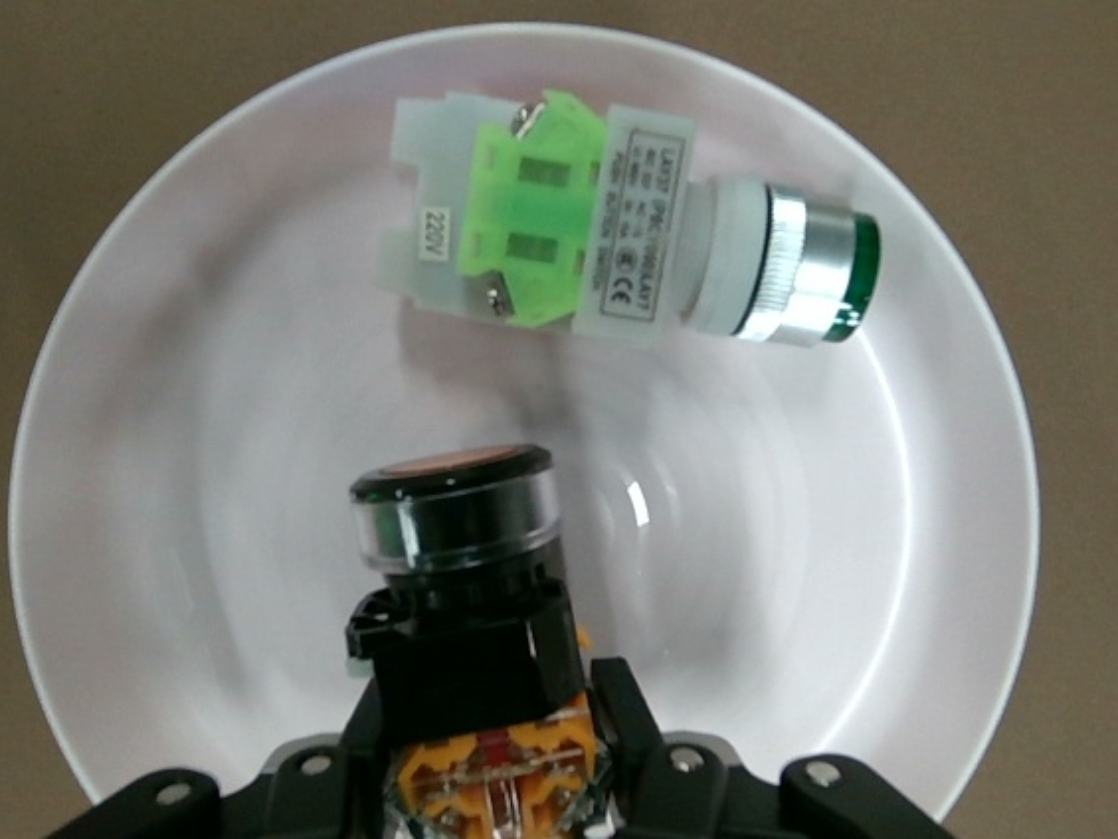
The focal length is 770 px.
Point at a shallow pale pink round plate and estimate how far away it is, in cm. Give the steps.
Position in the image: (177, 452)
Endpoints: (24, 406), (1027, 427)
Span in the image = sqrt((1027 - 24)^2 + (427 - 406)^2) = 1003 px
True span: about 17.6 cm
Distance = focal length * true span / span in the image = 770 * 17.6 / 1003 = 13.5 cm
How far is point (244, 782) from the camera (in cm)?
15.5
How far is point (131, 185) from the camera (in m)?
0.15
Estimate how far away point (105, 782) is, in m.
0.14
